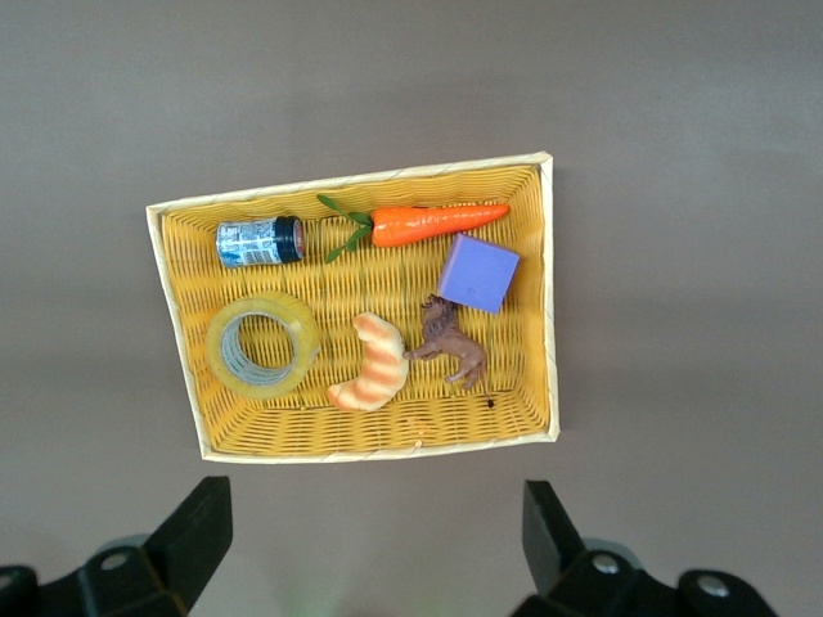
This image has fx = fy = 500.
1. What's the along-axis gap between the gripper tips and the brown basket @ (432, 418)? No need to be exact. Say it as you would aloud.
Thirty-nine centimetres.
2. I'm aiming for the brown basket: left or right from here?
Right.
3. What is the projected distance from the fingertips to the croissant along the approach direction? No need to be exact. Say it as you would aloud.
Thirty-seven centimetres.
4. What's the distance from the claw tips to the tape @ (252, 379)? No need to be exact. Say it as you would aloud.
Forty-one centimetres.
